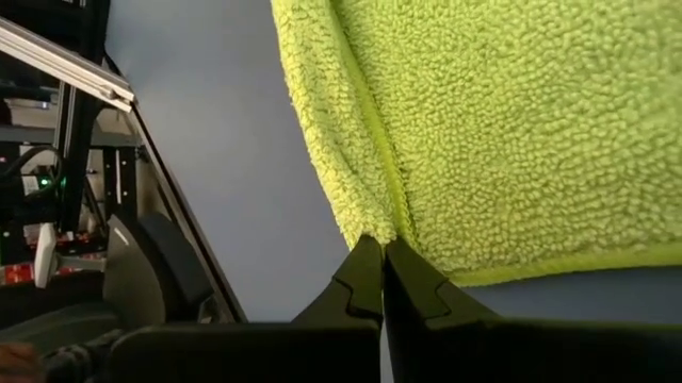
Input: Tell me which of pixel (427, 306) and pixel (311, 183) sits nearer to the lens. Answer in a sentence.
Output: It looks like pixel (427, 306) is nearer.
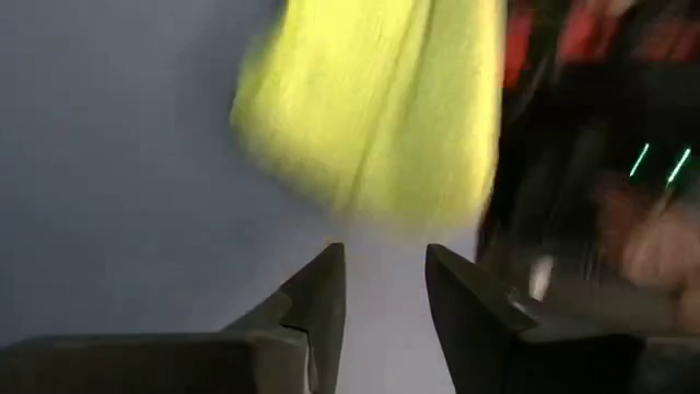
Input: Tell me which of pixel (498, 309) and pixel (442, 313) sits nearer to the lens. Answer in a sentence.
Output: It looks like pixel (498, 309) is nearer.
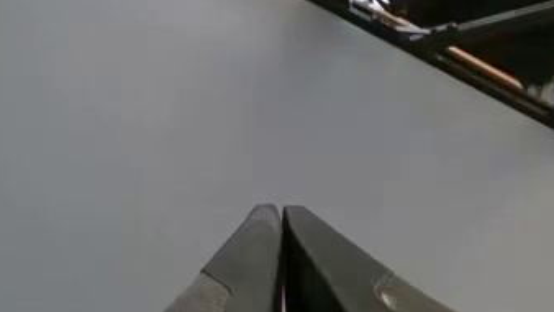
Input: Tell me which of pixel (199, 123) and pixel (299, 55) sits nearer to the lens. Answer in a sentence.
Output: It looks like pixel (199, 123) is nearer.
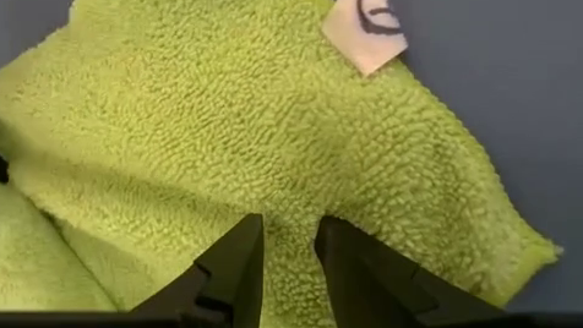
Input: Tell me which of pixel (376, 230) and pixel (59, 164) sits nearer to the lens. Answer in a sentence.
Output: It looks like pixel (376, 230) is nearer.
